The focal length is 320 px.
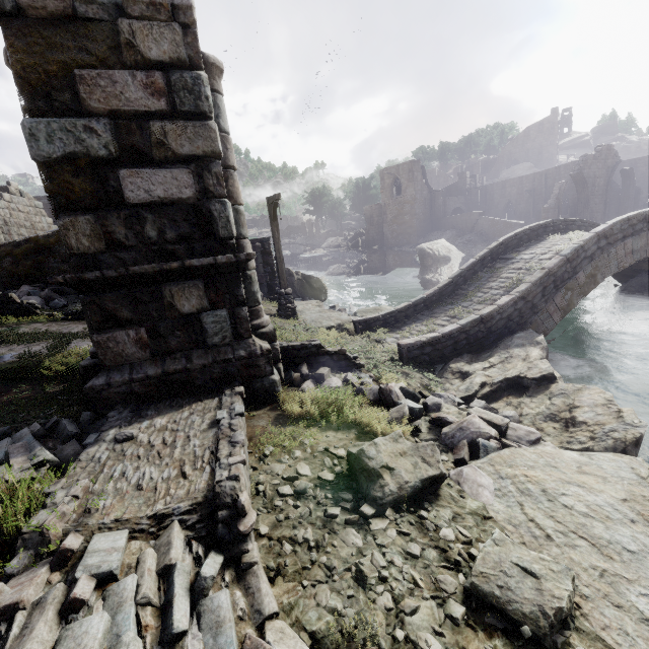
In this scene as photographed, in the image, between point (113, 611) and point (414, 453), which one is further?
point (414, 453)

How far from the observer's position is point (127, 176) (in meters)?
4.99

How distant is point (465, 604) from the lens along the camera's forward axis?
2.82m

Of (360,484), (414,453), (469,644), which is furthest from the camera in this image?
(414,453)

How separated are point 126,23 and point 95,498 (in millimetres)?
6243

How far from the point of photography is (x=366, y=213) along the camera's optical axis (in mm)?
54625

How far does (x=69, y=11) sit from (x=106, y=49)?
53 cm

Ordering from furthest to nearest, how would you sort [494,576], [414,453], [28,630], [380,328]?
1. [380,328]
2. [414,453]
3. [494,576]
4. [28,630]

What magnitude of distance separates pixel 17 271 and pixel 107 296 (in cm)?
1358

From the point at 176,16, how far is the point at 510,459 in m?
8.25

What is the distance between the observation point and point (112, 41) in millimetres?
4676

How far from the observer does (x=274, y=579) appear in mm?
3000

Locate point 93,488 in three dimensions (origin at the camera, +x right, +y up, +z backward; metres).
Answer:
(-2.50, -1.78, -3.52)

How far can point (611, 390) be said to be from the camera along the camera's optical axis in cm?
950

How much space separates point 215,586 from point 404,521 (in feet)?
6.67

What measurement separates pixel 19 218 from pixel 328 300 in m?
16.9

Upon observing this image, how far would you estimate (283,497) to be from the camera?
155 inches

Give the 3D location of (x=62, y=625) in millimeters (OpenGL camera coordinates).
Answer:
(-1835, -2105, -2271)

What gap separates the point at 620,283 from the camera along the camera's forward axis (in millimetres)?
18500

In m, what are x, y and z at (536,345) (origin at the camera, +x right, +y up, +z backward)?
(5.90, -0.58, -9.02)

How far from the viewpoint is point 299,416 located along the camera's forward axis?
5.76 m

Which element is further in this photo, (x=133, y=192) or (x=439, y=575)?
(x=133, y=192)

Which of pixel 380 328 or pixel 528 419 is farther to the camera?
pixel 380 328
